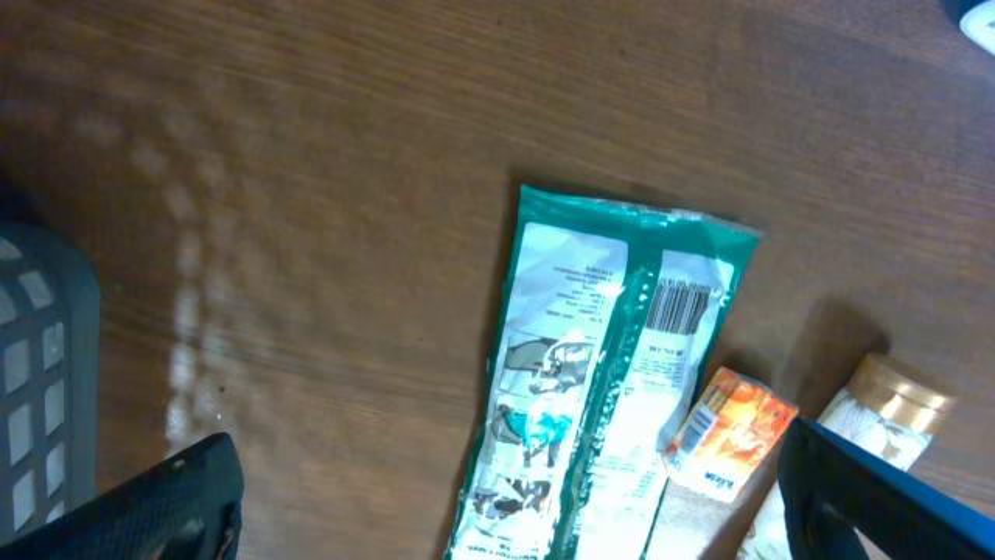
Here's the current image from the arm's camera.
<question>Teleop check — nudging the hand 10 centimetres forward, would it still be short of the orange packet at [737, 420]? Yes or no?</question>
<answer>yes</answer>
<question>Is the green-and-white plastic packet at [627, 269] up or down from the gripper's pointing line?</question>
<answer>down</answer>
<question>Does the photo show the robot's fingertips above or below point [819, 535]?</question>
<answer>above</answer>
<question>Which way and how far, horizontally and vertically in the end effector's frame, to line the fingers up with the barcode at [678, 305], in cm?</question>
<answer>10.3 right and 6.8 down</answer>
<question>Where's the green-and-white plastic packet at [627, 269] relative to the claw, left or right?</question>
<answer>right</answer>
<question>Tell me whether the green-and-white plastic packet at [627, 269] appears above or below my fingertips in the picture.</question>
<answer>above</answer>
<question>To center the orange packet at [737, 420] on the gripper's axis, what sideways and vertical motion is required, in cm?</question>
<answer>14.1 right and 13.2 down</answer>
